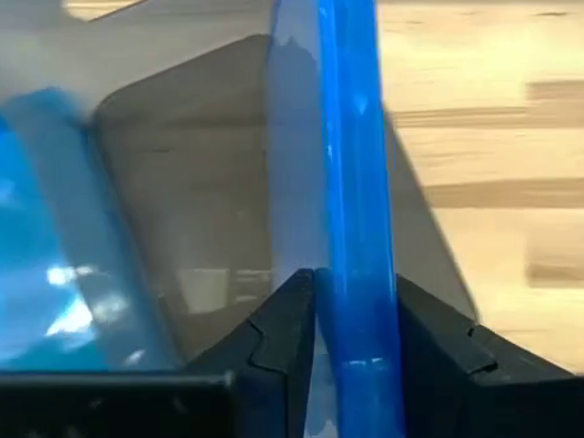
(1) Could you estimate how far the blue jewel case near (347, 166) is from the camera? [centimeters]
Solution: Approx. 8.7 cm
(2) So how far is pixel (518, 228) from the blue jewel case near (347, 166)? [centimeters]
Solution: Approx. 17.2 cm
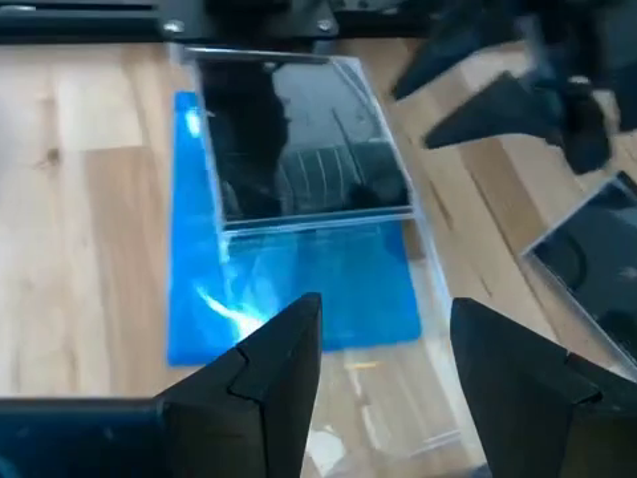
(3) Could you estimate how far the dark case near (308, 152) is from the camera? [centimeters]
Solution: Approx. 27.3 cm
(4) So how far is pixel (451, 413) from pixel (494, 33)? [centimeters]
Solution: Approx. 20.0 cm
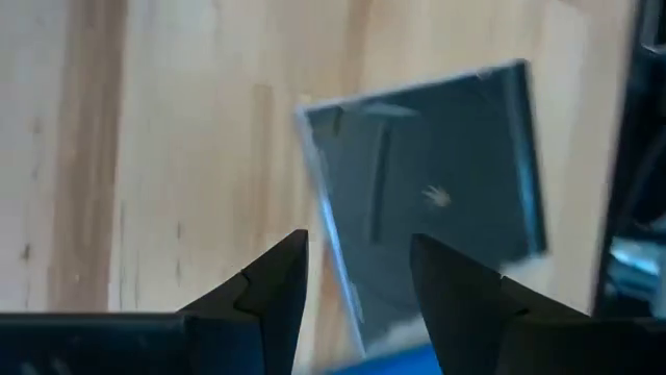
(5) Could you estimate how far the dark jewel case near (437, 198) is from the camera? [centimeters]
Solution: Approx. 19.1 cm
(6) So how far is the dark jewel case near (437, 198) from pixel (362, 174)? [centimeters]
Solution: Approx. 5.1 cm
